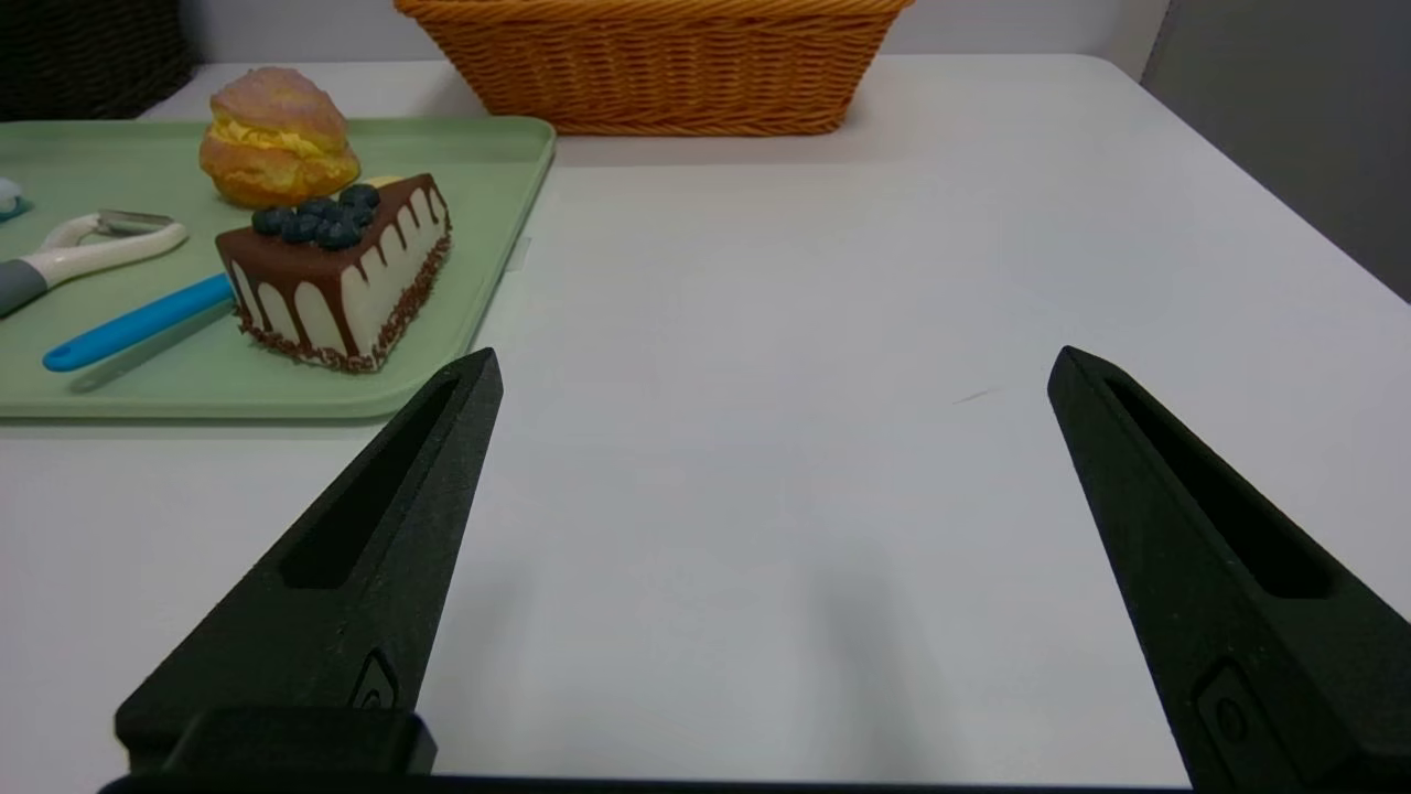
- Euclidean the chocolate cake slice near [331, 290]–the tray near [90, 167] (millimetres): 303
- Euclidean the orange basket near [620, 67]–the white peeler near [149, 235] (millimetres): 255
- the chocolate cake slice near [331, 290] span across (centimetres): 8.5
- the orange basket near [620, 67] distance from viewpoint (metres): 0.411
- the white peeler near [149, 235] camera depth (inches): 13.4
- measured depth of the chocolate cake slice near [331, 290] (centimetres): 25.1
